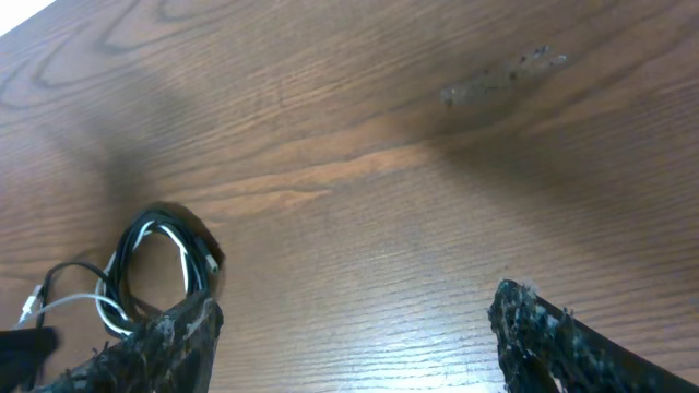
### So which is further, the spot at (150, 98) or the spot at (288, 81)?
spot at (150, 98)

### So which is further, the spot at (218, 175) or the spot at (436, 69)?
spot at (218, 175)

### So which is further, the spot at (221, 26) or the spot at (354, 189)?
spot at (221, 26)

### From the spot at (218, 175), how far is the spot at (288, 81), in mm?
104

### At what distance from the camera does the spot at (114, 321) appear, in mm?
325

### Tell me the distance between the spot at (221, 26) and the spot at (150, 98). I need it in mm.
106

